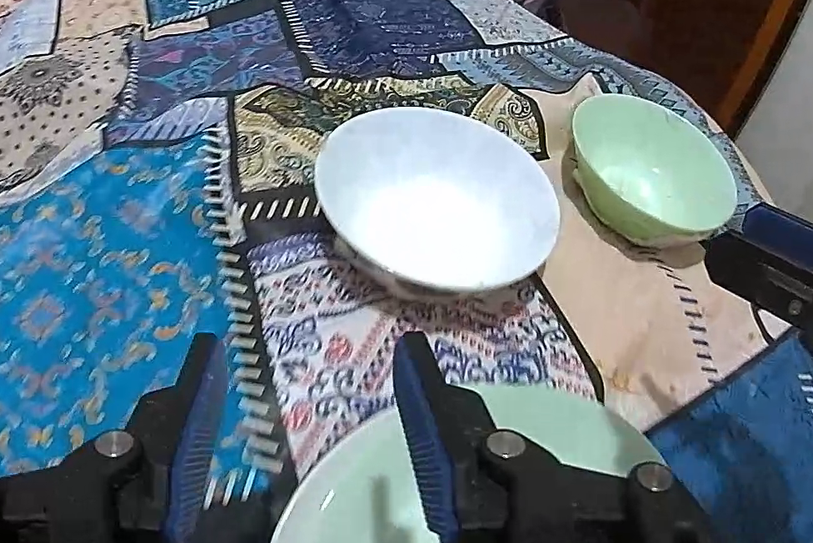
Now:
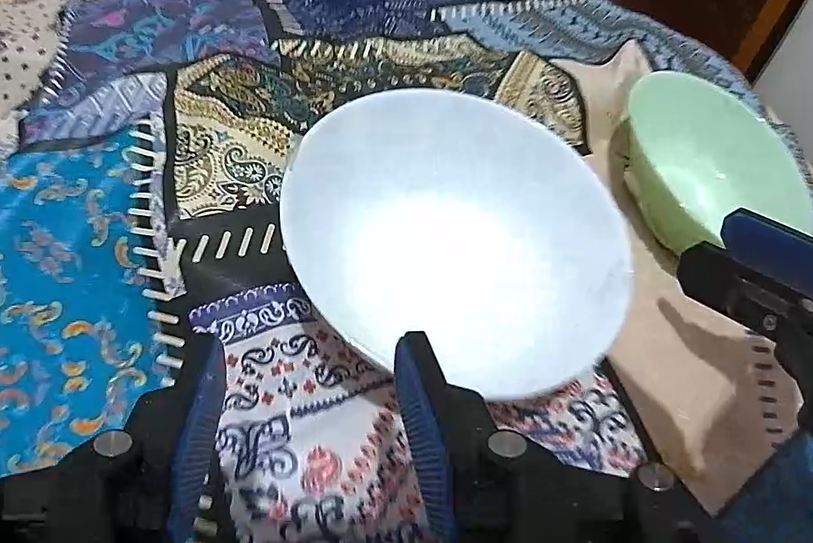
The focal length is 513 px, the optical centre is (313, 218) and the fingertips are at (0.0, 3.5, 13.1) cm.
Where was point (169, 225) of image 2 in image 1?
[235, 194]
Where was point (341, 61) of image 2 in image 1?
[357, 94]
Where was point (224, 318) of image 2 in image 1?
[272, 255]
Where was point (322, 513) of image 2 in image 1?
[338, 379]
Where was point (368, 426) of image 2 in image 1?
[372, 324]
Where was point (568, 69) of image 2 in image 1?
[532, 96]
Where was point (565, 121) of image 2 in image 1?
[526, 134]
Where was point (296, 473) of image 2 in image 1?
[321, 351]
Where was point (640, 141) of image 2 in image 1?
[583, 146]
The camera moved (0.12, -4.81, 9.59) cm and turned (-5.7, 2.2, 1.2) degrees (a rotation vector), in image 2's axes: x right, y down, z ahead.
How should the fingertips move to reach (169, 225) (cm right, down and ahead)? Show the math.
Same point in image 1: (235, 194)
Lens distortion: small
Corrected for the turn = (235, 194) rotated by (5.7, -2.2, -1.2) degrees = (213, 144)
Shift in y = 144 − 225 = -81 px
Pixels from centre = 144 − 218 = -74 px
Depth = (focal length × move down − pixels from centre × move ahead) ÷ shift = (513 × (-4.81) − (-74) × 9.59) ÷ (-81) = (-2467.53 − (-709.66)) ÷ (-81) = -1757.87 ÷ (-81) = 21.7 cm
Right of the camera ≈ -6.3 cm
Down from the camera ≈ 0.3 cm
From the fingertips = (right, down, depth) − fingertips = (-6.3, 0.3, 21.7) − (0.0, 3.5, 13.1) = (-6.3, -3.2, 8.6) cm
Between the fingers? no
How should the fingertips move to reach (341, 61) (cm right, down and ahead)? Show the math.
Same point in image 1: (357, 94)
Lens distortion: too large to triangulate
Estimated depth ≈ 35.1 cm
Right of the camera ≈ 1.9 cm
Down from the camera ≈ -11.1 cm
From the fingertips = (right, down, depth) − fingertips = (1.9, -11.1, 35.1) − (0.0, 3.5, 13.1) = (1.9, -14.6, 22.0) cm
Between the fingers? no
